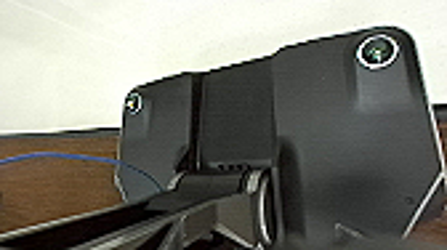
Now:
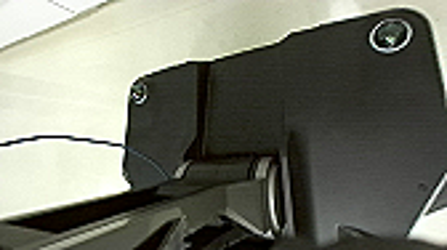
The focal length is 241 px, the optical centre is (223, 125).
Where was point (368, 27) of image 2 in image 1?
[355, 43]
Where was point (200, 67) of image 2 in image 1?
[195, 78]
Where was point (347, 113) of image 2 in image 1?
[336, 126]
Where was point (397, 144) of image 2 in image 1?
[385, 158]
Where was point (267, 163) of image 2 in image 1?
[259, 175]
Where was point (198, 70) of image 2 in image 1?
[192, 81]
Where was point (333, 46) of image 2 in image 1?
[323, 61]
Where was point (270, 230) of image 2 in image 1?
[259, 242]
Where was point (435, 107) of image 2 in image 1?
[420, 122]
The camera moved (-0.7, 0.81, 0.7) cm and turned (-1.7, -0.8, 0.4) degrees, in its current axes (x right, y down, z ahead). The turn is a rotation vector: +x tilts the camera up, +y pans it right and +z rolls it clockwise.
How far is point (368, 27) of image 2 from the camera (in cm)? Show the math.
Match in image 1: (355, 43)
Lens distortion: small
Without the rotation = (355, 43) rotated by (1.7, 0.8, -0.4) degrees = (360, 33)
Parallax in x = 360 - 368 = -8 px, too small to triangulate
Depth by eye: about 39.0 cm
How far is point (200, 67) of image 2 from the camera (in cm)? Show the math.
Match in image 1: (195, 78)
Lens distortion: small
Without the rotation = (195, 78) rotated by (1.7, 0.8, -0.4) degrees = (198, 71)
Parallax in y = 71 - 67 = 4 px, too small to triangulate
Depth by eye: about 56.1 cm
